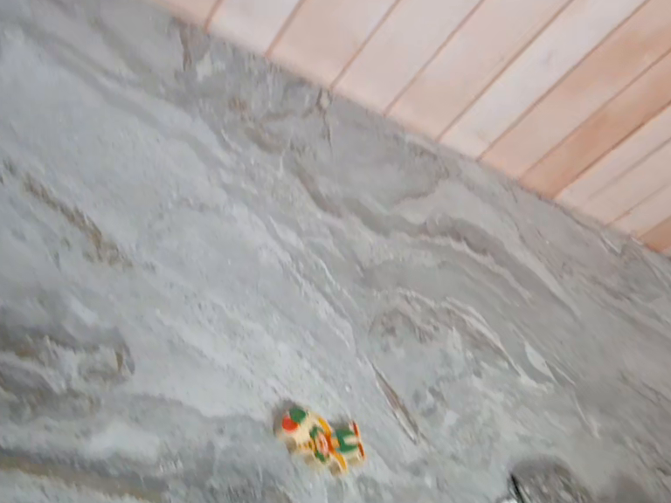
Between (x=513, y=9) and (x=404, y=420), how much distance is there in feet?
1.234

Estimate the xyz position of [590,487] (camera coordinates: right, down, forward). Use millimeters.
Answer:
(191, 168, 488)

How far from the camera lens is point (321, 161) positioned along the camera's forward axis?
482 millimetres

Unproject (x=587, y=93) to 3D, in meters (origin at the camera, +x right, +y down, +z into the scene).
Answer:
(0.264, -0.160, 0.661)

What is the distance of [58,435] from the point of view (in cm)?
25.5

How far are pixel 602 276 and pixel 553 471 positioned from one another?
0.302 meters

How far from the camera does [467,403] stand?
44.5 cm

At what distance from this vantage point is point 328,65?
0.577 meters

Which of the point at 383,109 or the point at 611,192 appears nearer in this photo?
the point at 383,109

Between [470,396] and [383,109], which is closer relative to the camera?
[470,396]

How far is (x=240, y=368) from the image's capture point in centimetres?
33.4

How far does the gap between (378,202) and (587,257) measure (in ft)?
1.058

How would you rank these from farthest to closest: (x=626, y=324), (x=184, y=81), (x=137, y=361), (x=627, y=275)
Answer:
(x=627, y=275), (x=626, y=324), (x=184, y=81), (x=137, y=361)

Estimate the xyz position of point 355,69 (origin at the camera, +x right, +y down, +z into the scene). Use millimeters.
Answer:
(16, -170, 585)

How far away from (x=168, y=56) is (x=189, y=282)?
0.184 metres

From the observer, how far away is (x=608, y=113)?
691 millimetres

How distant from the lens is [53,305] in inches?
11.10

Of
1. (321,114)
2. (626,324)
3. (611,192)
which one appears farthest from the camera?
(611,192)

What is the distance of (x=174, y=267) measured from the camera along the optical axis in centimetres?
33.9

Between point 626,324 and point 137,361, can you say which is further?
point 626,324

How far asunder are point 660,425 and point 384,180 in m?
0.347

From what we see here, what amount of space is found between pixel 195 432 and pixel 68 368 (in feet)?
0.231

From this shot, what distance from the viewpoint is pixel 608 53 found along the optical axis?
0.626m
